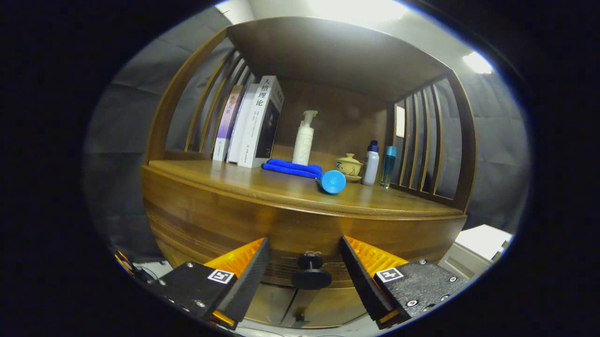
What's the length of the vector from the folded blue cloth @ (293, 168) to the wooden cabinet @ (300, 220)? [cm] Tell me briefly. Around 21.8 cm, point to point.
What's the 3D distance the point at (289, 262) to the white pump bottle @ (303, 140)? [cm] Tell me briefly. About 32.1 cm apart.
Tell me how far into the scene the wooden cabinet @ (300, 220) sits, measured from the camera. [cm] Tell me briefly. Approximately 14.2 cm.
Am I right that the point at (293, 127) is closer to the camera than the white pump bottle @ (303, 140), or not? True or false? False
Estimate the true distance between the lidded tea bowl @ (349, 164) and the point at (293, 127). [cm] Tell me briefly. Looks like 23.8 cm.
Can you tell how far the folded blue cloth @ (293, 168) is from the camera? [cm] Tell me briefly. It's roughly 34.9 cm from the lens.
